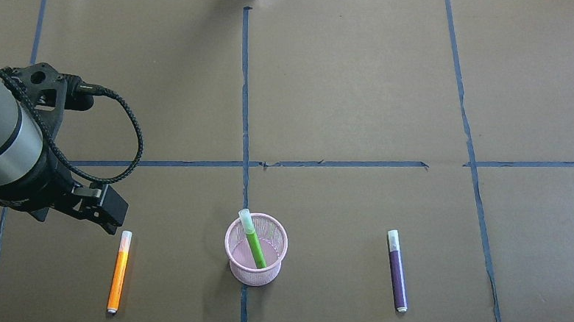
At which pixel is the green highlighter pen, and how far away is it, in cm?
(245, 217), 75.4 cm
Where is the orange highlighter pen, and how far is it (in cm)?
(125, 241), 84.1 cm
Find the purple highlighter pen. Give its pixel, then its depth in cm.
(398, 276), 81.7 cm
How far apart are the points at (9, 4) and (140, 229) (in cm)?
56.1
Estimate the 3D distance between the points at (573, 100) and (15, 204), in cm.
95.6
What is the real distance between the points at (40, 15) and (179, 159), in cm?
42.4
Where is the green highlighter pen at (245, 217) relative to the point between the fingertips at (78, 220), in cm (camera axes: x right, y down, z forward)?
20.0, -0.6, 12.8
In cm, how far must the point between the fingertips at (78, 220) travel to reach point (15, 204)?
13.8
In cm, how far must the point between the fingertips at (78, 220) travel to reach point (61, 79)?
18.9
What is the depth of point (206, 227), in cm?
85.6
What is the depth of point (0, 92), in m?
0.397
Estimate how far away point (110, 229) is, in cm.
60.0
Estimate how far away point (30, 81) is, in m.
0.495
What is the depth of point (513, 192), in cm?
88.6
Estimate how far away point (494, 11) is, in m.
1.021
